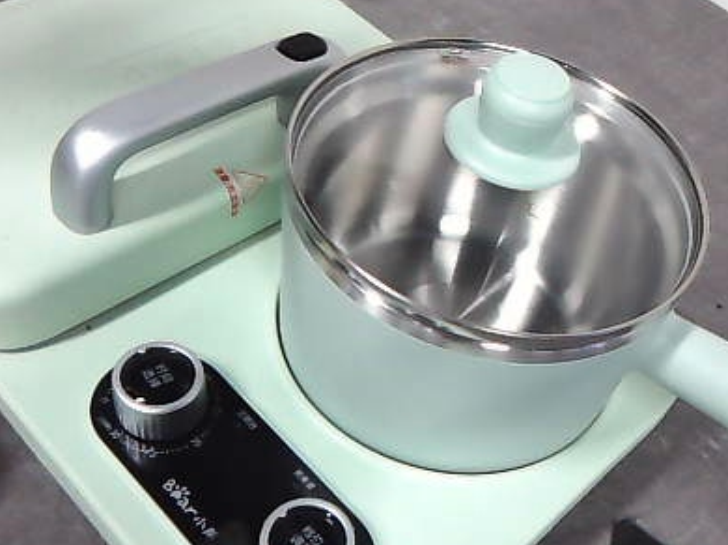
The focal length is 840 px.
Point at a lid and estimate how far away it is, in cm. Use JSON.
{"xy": [531, 157], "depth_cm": 28.4}
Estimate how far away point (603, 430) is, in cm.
36.2
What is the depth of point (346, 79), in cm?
32.5
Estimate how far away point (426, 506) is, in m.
0.324
